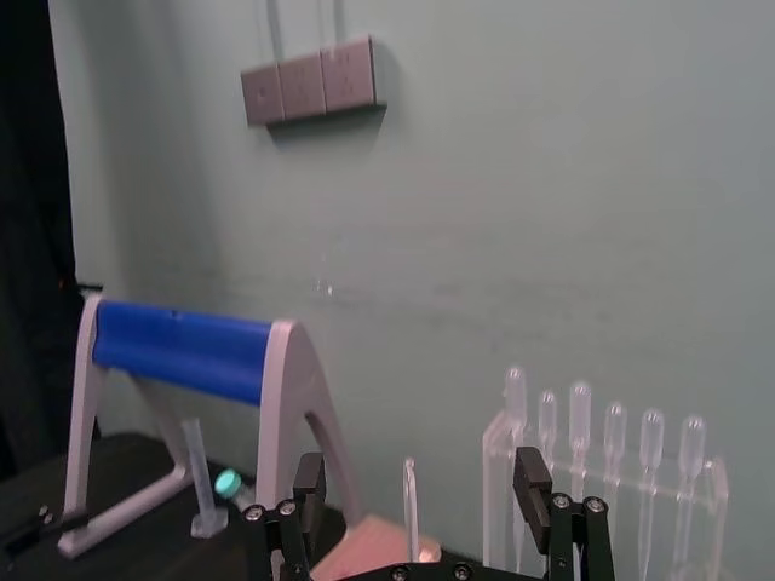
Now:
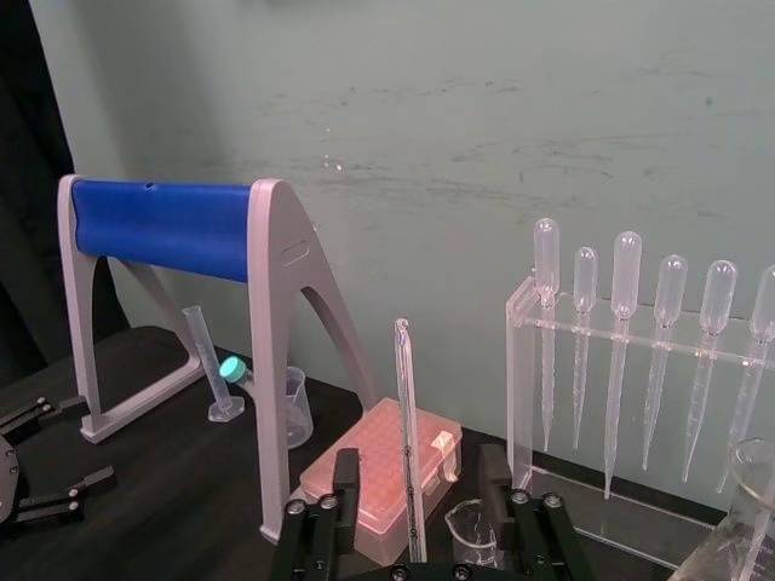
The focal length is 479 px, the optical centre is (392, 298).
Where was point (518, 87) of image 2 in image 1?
[491, 238]
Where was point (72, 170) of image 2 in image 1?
[73, 274]
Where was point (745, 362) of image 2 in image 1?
[678, 496]
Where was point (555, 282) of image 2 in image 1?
[523, 418]
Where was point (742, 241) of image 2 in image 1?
[683, 378]
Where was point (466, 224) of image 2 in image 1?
[444, 348]
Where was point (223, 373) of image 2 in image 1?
[218, 488]
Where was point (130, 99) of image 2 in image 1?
[139, 214]
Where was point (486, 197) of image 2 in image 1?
[462, 326]
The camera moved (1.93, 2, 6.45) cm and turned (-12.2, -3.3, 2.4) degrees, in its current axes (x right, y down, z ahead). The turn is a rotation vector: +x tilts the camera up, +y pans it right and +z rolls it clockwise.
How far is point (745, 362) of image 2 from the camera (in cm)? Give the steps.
Match in image 1: (678, 496)
Lens distortion: small
Corrected for the turn = (678, 496) rotated by (12.2, 3.3, -2.4) degrees = (704, 377)
Parallax in x = 704 - 745 = -41 px
Pixels from centre = 704 - 392 = 312 px
Depth = (focal length * move right - pixels from centre * move ahead) / parallax = (479 * 1.93 - 312 * 6.45) / (-41) = (924.47 - 2012.4) / (-41) = -1087.93 / (-41) = 26.5 cm
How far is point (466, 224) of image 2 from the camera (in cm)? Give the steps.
Match in image 1: (444, 348)
Lens distortion: small
Corrected for the turn = (444, 348) rotated by (12.2, 3.3, -2.4) degrees = (472, 243)
Parallax in y = 243 - 224 = 19 px
Pixels from centre = 243 - 298 = -55 px
Depth = (focal length * move down - pixels from centre * move ahead) / parallax = (479 * 2 - (-55) * 6.45) / 19 = (958 - (-354.75)) / 19 = 1312.75 / 19 = 69.1 cm
